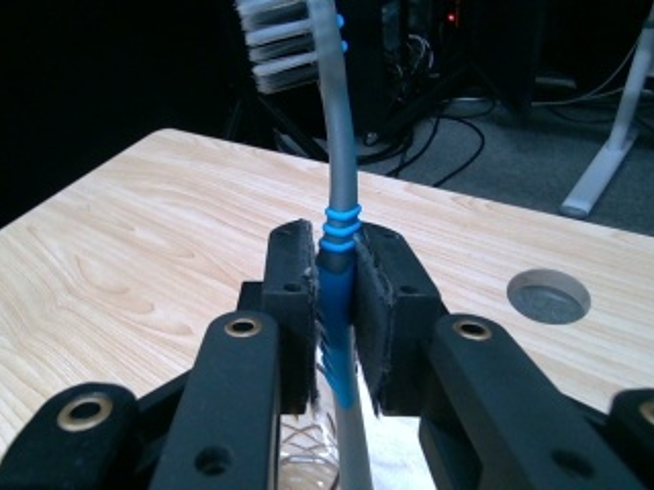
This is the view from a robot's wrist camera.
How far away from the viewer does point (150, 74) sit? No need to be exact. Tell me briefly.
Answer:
Close to 1117 millimeters.
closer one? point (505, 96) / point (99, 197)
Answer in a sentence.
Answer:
Point (99, 197) is nearer.
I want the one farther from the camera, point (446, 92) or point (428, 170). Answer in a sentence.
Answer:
That's point (446, 92).
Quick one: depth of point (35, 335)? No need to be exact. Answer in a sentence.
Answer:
Its depth is about 359 millimeters.
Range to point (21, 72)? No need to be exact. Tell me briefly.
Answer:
Depth: 851 millimeters.
